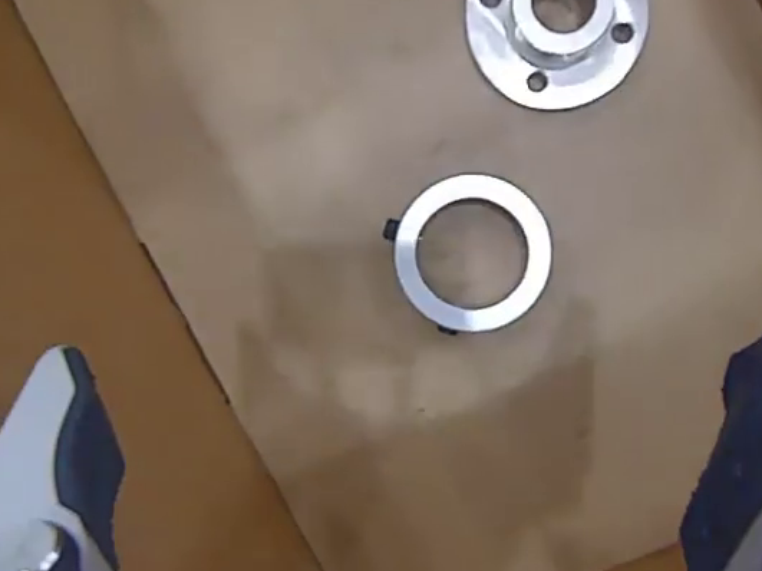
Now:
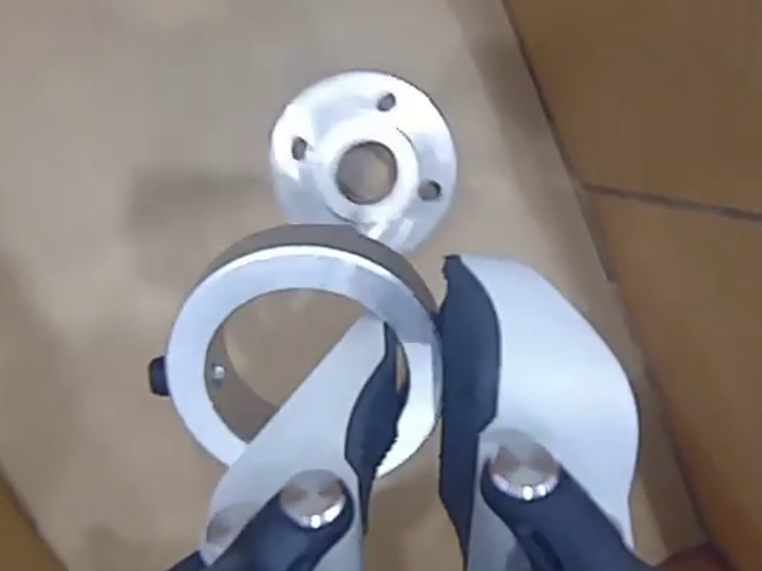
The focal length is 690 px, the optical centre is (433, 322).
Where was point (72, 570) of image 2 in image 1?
[262, 448]
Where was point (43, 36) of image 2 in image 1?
out of view
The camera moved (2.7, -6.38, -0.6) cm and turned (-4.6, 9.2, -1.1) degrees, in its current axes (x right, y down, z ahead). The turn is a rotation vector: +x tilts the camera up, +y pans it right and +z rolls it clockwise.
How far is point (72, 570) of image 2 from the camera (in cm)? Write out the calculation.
Match in image 1: (262, 448)
Lens distortion: small
Corrected for the turn = (262, 448) rotated by (4.6, -9.2, 1.1) degrees = (139, 392)
Disparity in y = 392 − 570 = -178 px
Pixels from centre = 392 − 322 = 70 px
Depth = (focal length × move down − pixels from centre × move ahead) / disparity = (690 × (-6.38) − 70 × (-0.6)) / (-178) = (-4402.2 − (-42)) / (-178) = -4360.2 / (-178) = 24.5 cm
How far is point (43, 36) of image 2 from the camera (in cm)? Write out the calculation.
Match in image 1: out of view, so can't triangulate
Depth ≈ 19.8 cm
